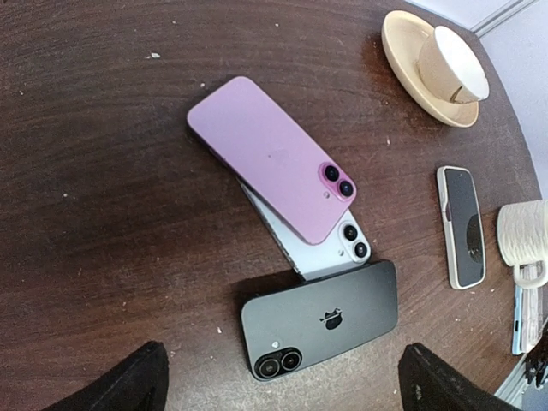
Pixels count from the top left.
A list sorted from nearest to farthest from the camera puts the black phone at 301,325 before the pale phone at 461,216. Is that order correct or wrong?
1) wrong
2) correct
2)
If someone meant to list the pale phone at 461,216 and the black phone at 301,325 from right to left but mistakenly went left to right, which would they name first, the black phone at 301,325 or the pale phone at 461,216?
1) the black phone
2) the pale phone
1)
Would the camera flash's light be weaker by the time it reached the black phone at 301,325 than at the pale phone at 461,216?
1) yes
2) no
2)
